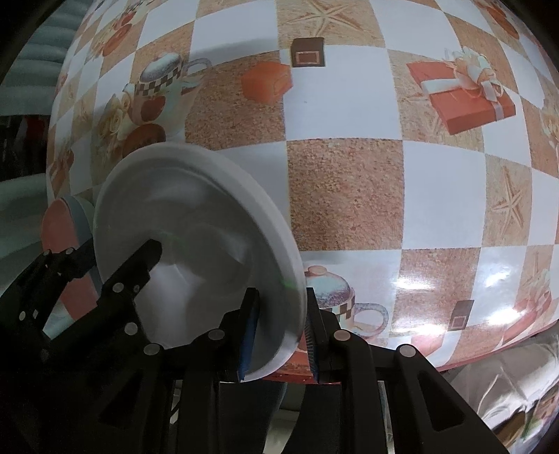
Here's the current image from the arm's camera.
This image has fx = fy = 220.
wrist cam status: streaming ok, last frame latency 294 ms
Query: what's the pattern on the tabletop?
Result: It has a checkered pattern of brown and white squares with printed pictures such as cups and stars.
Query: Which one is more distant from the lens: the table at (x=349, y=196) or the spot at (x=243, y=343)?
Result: the table at (x=349, y=196)
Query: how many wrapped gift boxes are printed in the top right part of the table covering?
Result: There is one wrapped gift box printed there.
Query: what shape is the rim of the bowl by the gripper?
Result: The bowl's rim is round.
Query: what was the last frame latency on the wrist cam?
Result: The last frame latency was 294 ms.
